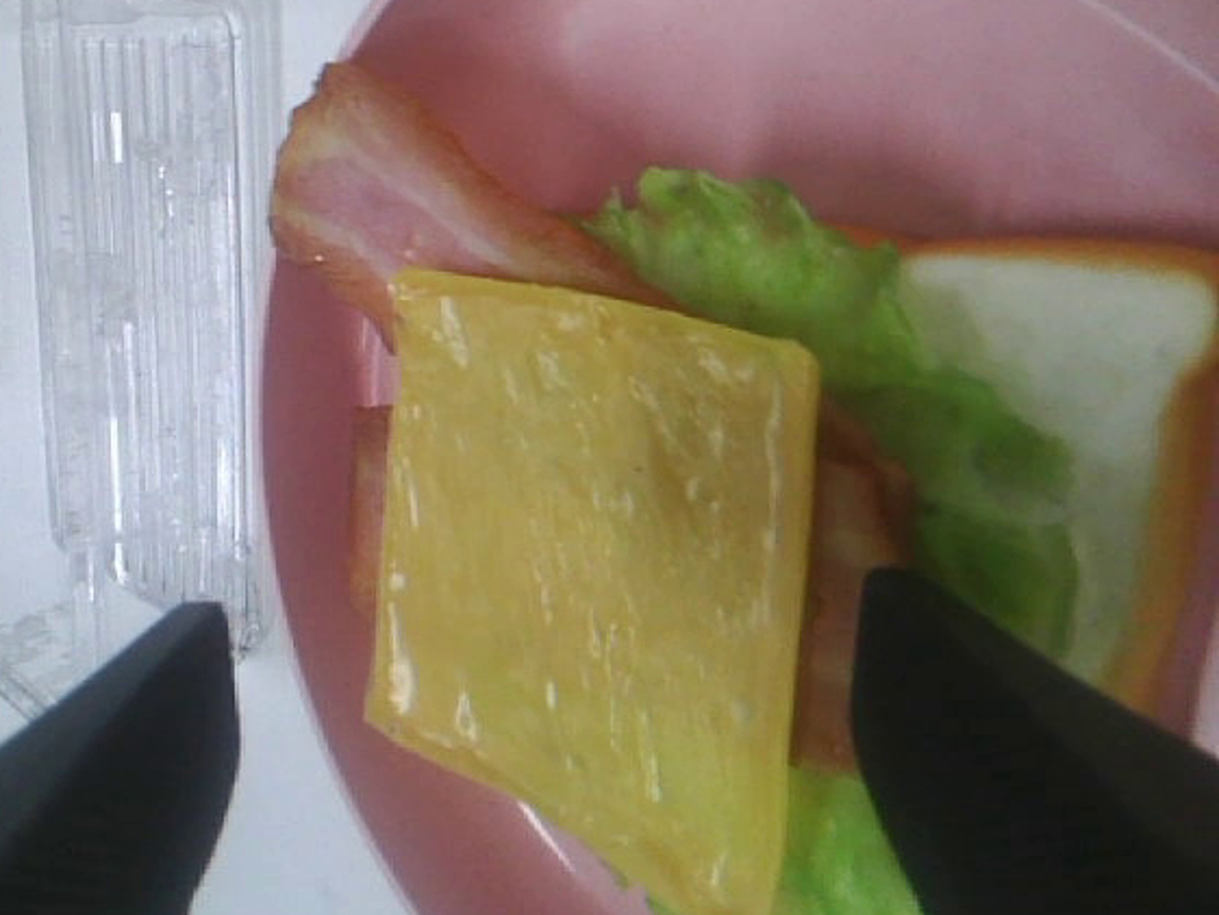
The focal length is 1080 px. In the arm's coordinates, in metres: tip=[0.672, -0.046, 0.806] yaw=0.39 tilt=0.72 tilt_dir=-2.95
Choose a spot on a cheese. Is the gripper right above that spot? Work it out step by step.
Cheese: pixel (579, 577)
Where the gripper would land: (702, 562)
Offset right in the image ≈ -0.021 m
Offset up in the image ≈ -0.009 m
Image right, in the arm's axes = (cos(yaw), sin(yaw)) = (cos(0.39), sin(0.39)) = (0.925, 0.380)
Image up, in the arm's axes = (-sin(yaw), cos(yaw)) = (-0.380, 0.925)
Move = offset right * image right + offset up * image up = -0.021 * (0.925, 0.380) + (-0.009) * (-0.380, 0.925) = (-0.016, -0.016) m
Target = tip + move = (0.672, -0.046) + (-0.016, -0.016) = (0.656, -0.062) m
Distance to move = sqrt((-0.016)^2 + (-0.016)^2) = 0.023 m
Lined up (within 0.02 m)? 0.023 >= 0.02, so no
